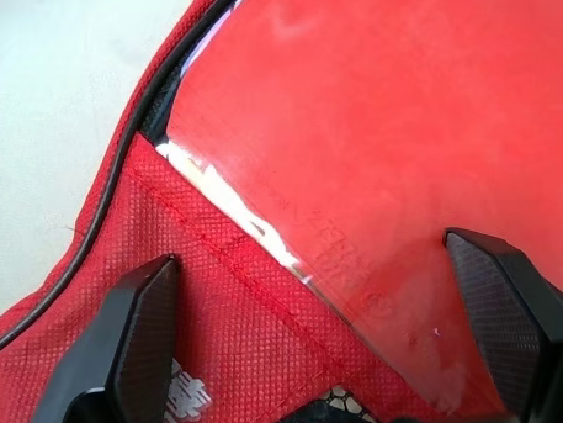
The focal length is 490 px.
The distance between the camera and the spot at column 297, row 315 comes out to 0.116 m.
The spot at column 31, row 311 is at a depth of 0.126 m.
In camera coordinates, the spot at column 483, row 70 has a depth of 0.129 m.
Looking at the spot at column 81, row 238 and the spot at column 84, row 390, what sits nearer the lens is the spot at column 84, row 390.
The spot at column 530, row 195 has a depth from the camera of 0.122 m.
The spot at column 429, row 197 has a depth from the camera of 0.123 m.
